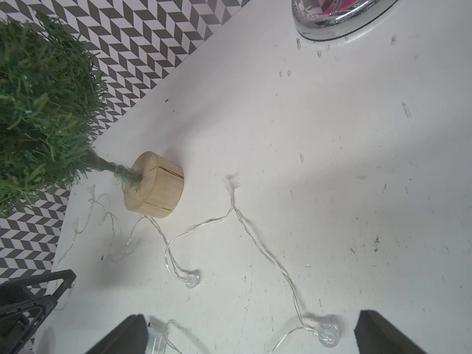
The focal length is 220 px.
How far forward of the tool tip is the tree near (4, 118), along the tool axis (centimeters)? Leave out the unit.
11.8
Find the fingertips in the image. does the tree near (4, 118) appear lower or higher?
higher
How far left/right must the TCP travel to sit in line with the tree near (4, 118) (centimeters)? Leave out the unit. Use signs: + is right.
-18.4
